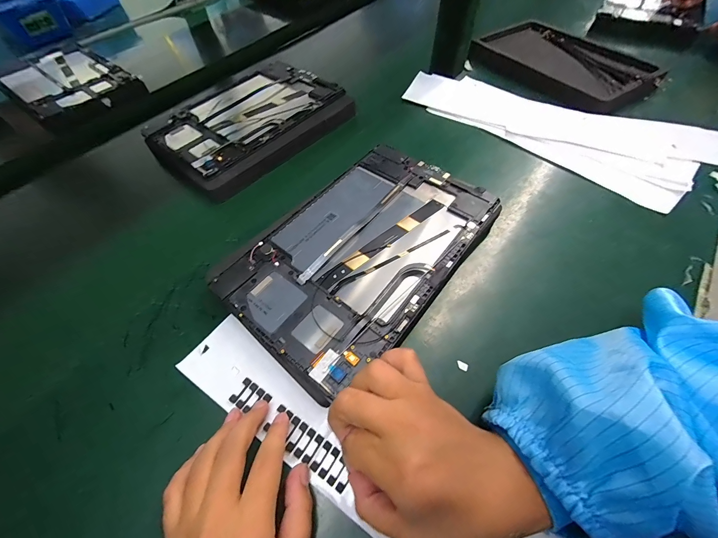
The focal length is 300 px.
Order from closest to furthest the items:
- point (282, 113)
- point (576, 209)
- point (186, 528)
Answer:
point (186, 528) < point (576, 209) < point (282, 113)

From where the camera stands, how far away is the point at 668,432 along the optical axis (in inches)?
5.21

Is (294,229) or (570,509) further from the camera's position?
(294,229)

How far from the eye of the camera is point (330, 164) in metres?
0.371

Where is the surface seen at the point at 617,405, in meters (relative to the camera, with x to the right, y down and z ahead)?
(0.119, 0.063, 0.140)

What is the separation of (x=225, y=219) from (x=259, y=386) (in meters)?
0.208

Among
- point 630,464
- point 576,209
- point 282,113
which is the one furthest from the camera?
point 282,113

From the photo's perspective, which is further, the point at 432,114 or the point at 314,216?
the point at 432,114

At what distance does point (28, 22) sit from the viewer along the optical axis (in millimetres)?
547

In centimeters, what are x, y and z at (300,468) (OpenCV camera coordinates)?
(-3.8, 12.9, 19.6)

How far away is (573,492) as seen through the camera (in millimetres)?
146

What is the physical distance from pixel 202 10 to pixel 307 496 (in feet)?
3.181

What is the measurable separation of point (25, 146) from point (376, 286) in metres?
0.685

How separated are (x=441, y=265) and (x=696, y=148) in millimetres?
394

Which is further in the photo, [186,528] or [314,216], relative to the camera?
[314,216]

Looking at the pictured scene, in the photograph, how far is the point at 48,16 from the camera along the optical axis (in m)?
0.563

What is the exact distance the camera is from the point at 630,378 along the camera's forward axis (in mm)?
146

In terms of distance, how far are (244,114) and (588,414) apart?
46.2 cm

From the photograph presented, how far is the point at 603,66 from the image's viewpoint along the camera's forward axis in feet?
1.513

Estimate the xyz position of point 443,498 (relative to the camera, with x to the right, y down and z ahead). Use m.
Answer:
(0.040, 0.108, 0.142)

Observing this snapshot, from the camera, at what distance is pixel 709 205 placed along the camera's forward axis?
315 mm

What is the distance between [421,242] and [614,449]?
0.180m

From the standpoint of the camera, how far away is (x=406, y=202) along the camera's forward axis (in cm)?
29.7
